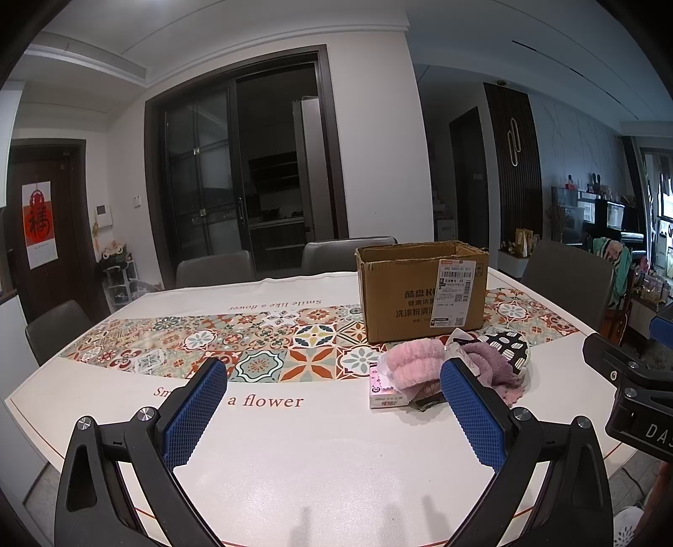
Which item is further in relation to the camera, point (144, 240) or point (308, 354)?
point (144, 240)

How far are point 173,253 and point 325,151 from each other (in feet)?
4.84

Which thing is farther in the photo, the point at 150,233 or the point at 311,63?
the point at 150,233

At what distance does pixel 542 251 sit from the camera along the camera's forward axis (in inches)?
23.95

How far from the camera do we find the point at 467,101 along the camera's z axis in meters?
2.28

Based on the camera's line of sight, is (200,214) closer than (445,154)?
Yes

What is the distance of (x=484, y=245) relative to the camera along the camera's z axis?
9.237ft

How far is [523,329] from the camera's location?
0.41 metres

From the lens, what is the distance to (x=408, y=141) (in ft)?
4.82

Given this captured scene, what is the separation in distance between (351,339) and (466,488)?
1.125 feet

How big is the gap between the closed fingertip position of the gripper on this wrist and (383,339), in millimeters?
341

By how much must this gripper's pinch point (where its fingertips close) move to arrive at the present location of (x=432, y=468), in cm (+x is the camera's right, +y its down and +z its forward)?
(10.4, 15.5, 7.7)

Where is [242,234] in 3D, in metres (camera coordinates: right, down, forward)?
(-0.669, -0.382, 1.809)

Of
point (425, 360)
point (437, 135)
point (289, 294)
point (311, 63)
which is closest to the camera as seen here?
point (425, 360)

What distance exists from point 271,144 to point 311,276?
2.99 m

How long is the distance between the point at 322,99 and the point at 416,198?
3.050ft

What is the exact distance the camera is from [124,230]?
67.16 inches

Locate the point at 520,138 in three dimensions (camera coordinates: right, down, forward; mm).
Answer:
(2060, -1629, 1947)

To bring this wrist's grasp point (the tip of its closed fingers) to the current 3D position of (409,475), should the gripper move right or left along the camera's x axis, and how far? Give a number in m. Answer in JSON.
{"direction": "right", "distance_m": 0.079}

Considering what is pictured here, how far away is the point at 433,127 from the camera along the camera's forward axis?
127.41 inches

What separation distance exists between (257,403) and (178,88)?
2290mm

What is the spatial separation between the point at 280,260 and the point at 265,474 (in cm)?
357.9

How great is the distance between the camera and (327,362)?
0.42 m

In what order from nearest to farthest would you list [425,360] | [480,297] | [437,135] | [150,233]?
[425,360] < [480,297] < [150,233] < [437,135]

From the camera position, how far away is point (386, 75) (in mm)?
1312

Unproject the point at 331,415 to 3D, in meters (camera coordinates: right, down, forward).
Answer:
(-0.002, 0.167, 0.308)

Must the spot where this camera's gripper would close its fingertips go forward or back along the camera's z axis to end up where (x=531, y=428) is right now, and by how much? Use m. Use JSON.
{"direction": "back", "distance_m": 0.076}
